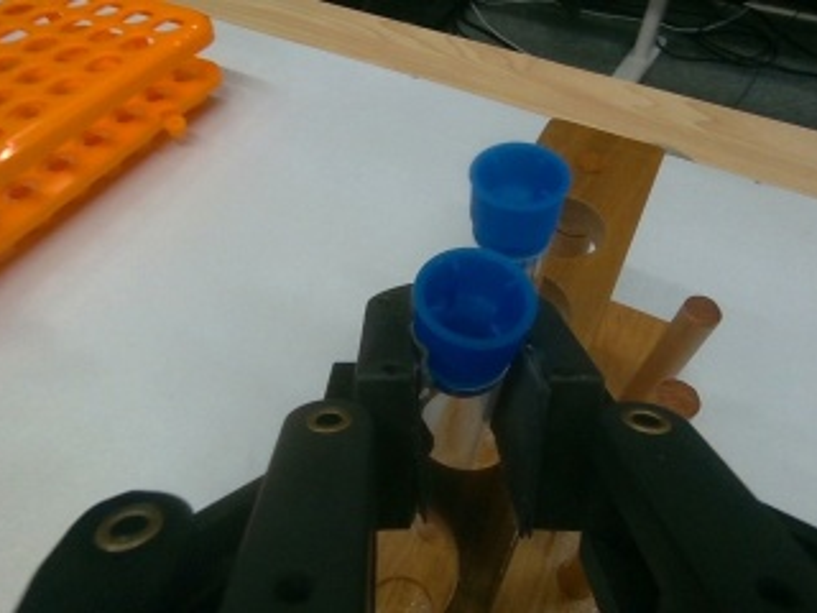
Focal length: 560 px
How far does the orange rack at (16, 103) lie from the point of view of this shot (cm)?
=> 24.6 centimetres.
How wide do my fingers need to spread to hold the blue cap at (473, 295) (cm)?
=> 1.7 centimetres.
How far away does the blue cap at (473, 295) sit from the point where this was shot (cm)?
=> 8.3 centimetres.
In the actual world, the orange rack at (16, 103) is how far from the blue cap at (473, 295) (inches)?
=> 10.3 inches.
